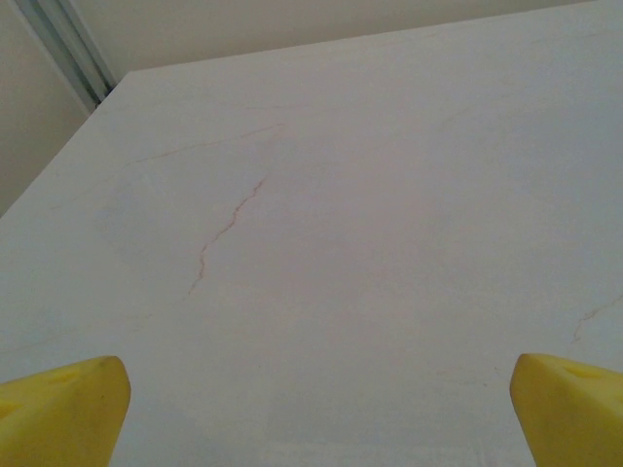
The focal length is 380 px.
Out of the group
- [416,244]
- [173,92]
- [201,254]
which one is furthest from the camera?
[173,92]

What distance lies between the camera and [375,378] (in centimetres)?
15.5

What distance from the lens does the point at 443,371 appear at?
0.153 m

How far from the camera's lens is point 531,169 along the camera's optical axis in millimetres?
219

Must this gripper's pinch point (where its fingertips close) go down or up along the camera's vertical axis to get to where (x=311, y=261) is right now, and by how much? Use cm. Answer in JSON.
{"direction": "up", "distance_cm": 2.0}

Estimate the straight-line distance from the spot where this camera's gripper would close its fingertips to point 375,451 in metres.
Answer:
0.066

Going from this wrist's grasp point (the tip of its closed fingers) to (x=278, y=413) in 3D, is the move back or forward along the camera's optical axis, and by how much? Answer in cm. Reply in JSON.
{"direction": "forward", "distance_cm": 5.9}

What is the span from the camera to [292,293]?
191 millimetres

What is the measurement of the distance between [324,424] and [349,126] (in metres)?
0.204

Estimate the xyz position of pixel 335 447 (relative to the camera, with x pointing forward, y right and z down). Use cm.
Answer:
(14.1, 0.9, 8.0)

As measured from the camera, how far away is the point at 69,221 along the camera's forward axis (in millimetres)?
265

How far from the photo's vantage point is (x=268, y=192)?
0.248 meters

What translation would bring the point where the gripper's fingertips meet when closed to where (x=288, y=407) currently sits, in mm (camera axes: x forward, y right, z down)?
(61, -11, 36)

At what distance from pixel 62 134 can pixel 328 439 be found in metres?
0.423

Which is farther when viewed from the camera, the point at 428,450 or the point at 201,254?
the point at 201,254

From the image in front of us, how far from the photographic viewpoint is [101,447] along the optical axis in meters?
0.085

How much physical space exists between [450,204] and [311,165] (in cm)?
9.5

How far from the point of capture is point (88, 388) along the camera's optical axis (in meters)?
0.080

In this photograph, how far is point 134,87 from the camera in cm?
40.6

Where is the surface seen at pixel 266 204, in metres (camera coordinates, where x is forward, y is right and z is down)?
(0.240, -0.029, -0.018)

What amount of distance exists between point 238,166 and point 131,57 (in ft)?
0.911

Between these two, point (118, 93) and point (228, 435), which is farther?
point (118, 93)

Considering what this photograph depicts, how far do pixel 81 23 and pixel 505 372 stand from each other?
0.511 metres

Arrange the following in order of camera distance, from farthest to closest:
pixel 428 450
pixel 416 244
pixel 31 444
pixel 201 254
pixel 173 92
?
pixel 173 92 > pixel 201 254 > pixel 416 244 > pixel 428 450 > pixel 31 444

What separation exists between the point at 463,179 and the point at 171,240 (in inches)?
7.03

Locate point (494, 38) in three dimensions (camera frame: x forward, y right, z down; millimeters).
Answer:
(336, 161, -173)

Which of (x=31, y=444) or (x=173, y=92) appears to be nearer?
(x=31, y=444)
